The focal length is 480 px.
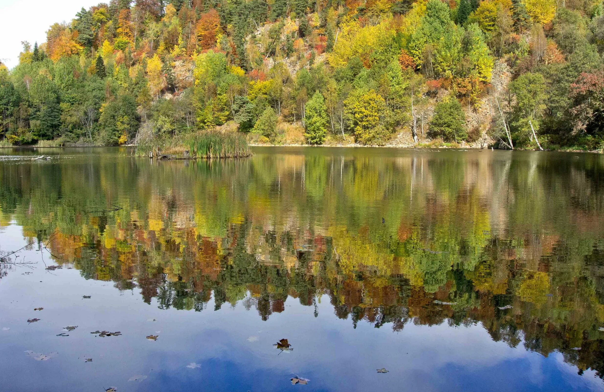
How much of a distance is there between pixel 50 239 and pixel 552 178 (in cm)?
2510

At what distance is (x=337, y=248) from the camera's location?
36.7 feet

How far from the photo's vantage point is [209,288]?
8504mm

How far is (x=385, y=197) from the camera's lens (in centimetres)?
1992

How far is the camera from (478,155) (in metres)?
51.0

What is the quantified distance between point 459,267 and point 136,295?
6179 mm

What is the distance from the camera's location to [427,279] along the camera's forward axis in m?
9.00

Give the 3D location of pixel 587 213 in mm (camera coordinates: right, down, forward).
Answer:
(9426, 575, 15996)

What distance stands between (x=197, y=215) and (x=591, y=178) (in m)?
22.1

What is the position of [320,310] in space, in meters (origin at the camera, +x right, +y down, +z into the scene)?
(0.29, 1.80, 7.60)

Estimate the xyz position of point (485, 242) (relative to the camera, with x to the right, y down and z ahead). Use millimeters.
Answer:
(4537, 1160, 11985)

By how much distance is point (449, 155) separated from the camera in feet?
170

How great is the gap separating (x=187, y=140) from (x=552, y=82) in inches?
2072

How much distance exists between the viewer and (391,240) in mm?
12067

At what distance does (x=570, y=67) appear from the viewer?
2379 inches

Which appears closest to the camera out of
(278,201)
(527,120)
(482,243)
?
(482,243)

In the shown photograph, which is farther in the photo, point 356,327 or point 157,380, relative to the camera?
point 356,327

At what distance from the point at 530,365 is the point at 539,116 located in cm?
6903

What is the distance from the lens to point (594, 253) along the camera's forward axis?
35.9 feet

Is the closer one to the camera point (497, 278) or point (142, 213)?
point (497, 278)

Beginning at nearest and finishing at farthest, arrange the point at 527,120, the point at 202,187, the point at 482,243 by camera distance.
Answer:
the point at 482,243 → the point at 202,187 → the point at 527,120

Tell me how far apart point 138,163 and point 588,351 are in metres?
38.3

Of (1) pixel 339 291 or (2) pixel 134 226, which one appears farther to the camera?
(2) pixel 134 226
